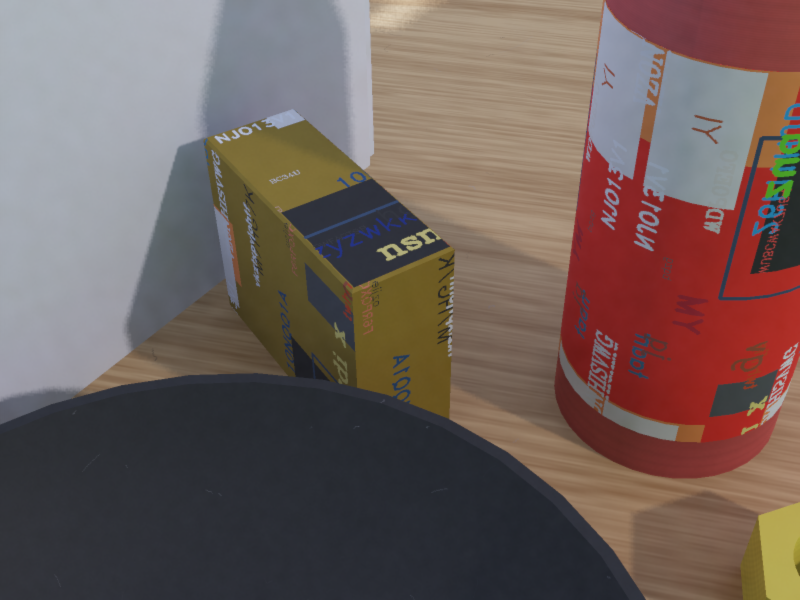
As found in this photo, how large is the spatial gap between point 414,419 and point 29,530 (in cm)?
9.3

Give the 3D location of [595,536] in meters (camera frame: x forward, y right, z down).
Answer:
(0.206, 0.040, 0.048)

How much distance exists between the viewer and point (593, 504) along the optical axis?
0.875ft

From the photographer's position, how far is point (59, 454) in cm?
23.6

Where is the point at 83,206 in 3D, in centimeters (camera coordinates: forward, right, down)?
(27.3, -8.6, -2.5)

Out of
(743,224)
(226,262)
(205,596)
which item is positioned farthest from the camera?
(226,262)

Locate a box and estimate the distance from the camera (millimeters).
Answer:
[331,264], 242 millimeters

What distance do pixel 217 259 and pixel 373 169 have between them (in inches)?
3.28

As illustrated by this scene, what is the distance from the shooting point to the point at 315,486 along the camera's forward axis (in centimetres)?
24.2

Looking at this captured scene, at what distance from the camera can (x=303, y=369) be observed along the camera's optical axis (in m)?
0.287

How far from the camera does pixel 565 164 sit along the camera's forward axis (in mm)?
388

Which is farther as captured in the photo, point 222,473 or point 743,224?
point 222,473

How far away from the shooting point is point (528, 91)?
431 millimetres

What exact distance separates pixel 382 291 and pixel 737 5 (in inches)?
3.96

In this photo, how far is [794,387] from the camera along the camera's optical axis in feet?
0.977

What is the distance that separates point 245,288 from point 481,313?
7.6 cm

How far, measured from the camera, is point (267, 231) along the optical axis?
10.60 inches
